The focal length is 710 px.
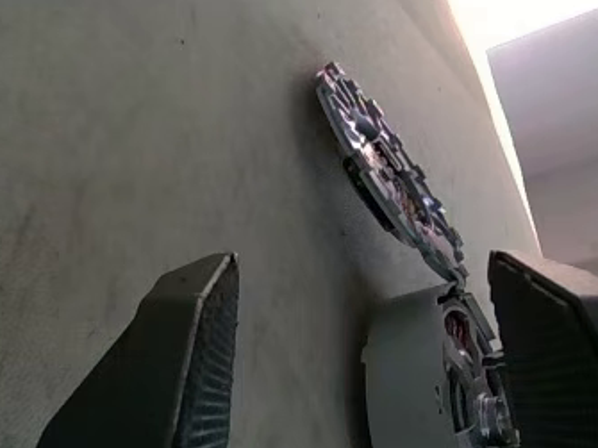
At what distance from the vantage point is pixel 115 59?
16.3cm

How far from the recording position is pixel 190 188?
0.575ft

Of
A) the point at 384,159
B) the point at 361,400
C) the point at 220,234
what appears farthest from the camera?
the point at 384,159

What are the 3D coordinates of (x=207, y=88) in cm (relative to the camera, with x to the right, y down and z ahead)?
(-2.6, -3.8, 19.8)

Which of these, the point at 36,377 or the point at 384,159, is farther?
the point at 384,159

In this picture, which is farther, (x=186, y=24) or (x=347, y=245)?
(x=347, y=245)

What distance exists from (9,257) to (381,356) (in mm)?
122

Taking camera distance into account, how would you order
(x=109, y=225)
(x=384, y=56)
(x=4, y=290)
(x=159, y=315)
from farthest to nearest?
(x=384, y=56) > (x=109, y=225) > (x=4, y=290) > (x=159, y=315)

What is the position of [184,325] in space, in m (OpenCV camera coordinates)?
(-0.013, 0.012, 0.081)

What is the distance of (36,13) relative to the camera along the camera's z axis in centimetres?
14.4

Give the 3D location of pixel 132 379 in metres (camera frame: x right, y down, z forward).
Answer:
(-0.017, 0.016, 0.074)

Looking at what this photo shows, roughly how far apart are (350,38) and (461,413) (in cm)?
20.0

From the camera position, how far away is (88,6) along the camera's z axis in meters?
0.160

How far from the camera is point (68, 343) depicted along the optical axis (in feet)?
0.413

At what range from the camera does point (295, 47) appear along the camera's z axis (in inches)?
10.50

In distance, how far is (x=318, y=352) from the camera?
21.1 centimetres

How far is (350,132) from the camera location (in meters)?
0.226

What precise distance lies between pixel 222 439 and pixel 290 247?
0.122m

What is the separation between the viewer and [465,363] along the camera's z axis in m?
0.226

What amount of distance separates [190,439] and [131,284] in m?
0.080

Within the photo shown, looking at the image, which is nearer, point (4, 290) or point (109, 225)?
point (4, 290)

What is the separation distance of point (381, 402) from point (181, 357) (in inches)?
5.47

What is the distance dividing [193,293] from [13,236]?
0.157 ft
